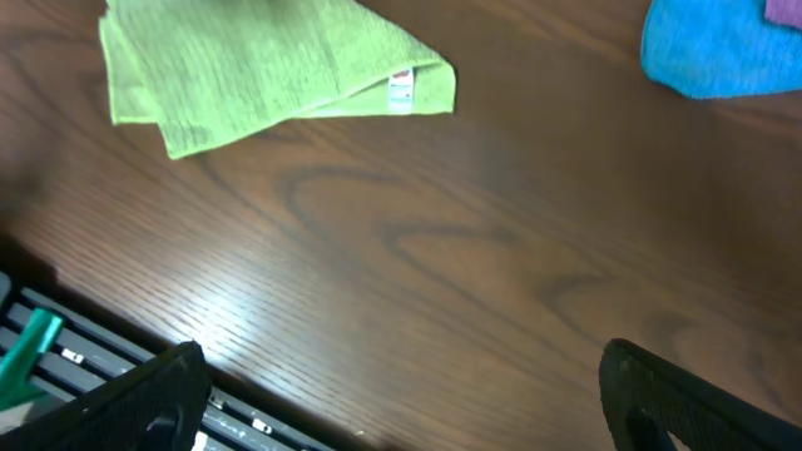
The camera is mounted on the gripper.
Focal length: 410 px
Would moving the gripper 580 mm in its pointing direction leave it still before the blue cloth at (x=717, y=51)? Answer: no
lateral/vertical alignment correction for the blue cloth
(Unit: millimetres) Answer: right: 278 mm and up: 62 mm
